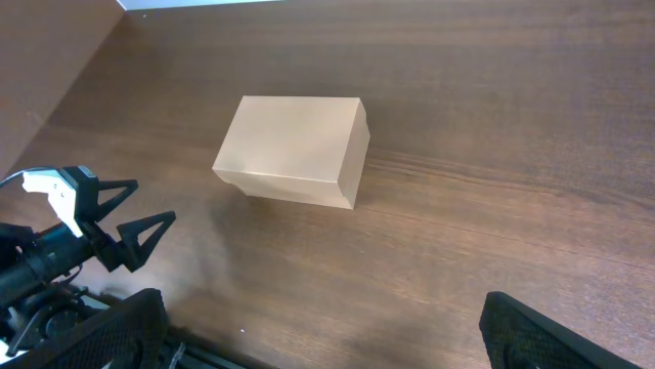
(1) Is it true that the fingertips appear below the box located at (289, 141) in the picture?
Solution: yes
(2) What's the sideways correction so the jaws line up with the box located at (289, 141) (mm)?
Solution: 52 mm to the left
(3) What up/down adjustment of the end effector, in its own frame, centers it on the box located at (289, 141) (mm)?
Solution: 69 mm down
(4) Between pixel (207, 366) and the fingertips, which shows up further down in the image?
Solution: pixel (207, 366)
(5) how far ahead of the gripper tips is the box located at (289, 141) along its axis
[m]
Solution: 0.374 m
